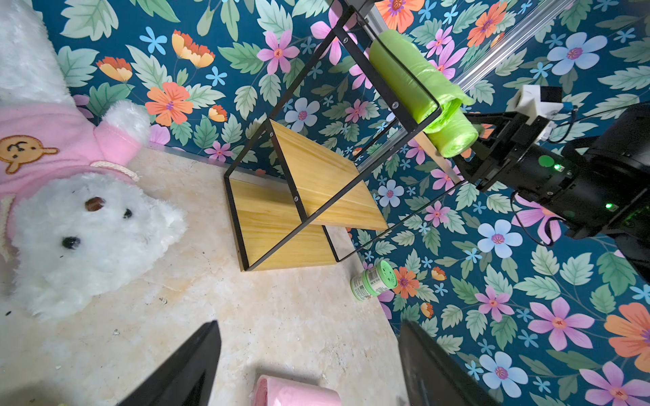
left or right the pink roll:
left
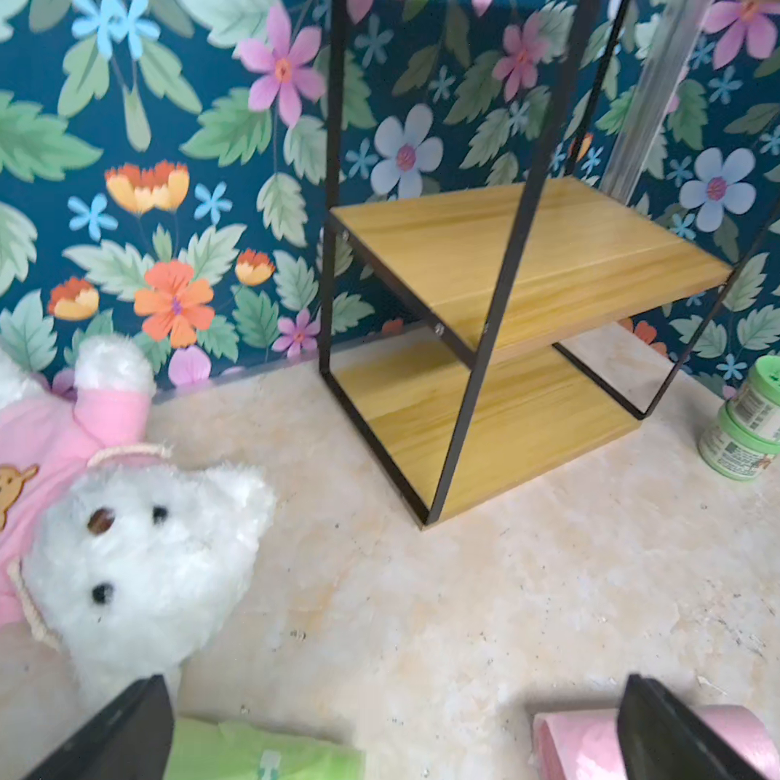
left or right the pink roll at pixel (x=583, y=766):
right
